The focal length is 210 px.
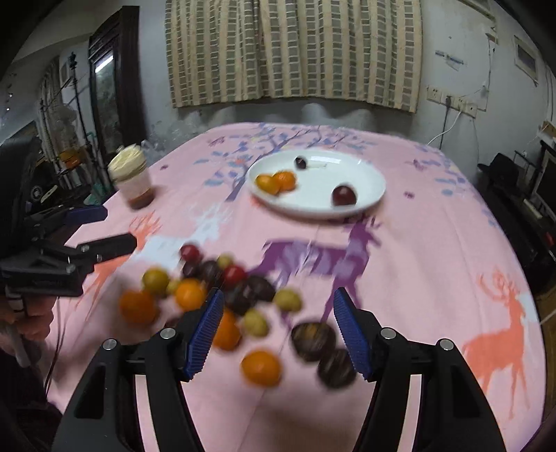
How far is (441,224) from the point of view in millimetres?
291

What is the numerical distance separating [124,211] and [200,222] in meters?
0.215

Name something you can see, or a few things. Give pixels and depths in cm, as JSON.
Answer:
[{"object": "white plate", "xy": [368, 173], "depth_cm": 39.1}, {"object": "cream lid", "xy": [128, 161], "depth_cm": 31.3}]

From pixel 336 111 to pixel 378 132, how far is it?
25.4cm

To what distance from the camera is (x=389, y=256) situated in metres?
0.259

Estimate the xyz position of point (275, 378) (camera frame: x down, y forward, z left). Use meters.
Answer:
(0.113, 0.144, 0.003)

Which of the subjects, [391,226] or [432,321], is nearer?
[432,321]

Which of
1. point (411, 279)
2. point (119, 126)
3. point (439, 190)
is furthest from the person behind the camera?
point (119, 126)

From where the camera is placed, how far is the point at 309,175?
1.399 feet

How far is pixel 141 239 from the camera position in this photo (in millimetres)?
308

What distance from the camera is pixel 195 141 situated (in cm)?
63.9

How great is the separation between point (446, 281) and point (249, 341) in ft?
0.830

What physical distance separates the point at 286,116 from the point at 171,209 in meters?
0.965

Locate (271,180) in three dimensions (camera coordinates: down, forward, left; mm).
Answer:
(-90, 339, 12)

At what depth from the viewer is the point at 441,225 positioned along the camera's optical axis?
29.0 cm

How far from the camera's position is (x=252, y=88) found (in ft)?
2.722

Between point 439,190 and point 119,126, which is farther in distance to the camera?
point 119,126

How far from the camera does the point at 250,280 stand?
0.219 m
